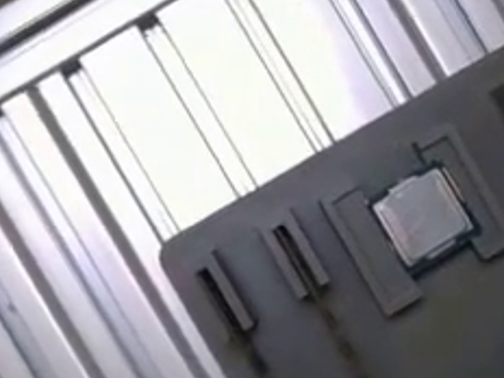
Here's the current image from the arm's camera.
The processor chip at pixel (426,222) measures 1.3 inches across.
The camera is separated from the processor chip at pixel (426,222) by 14.1 inches.
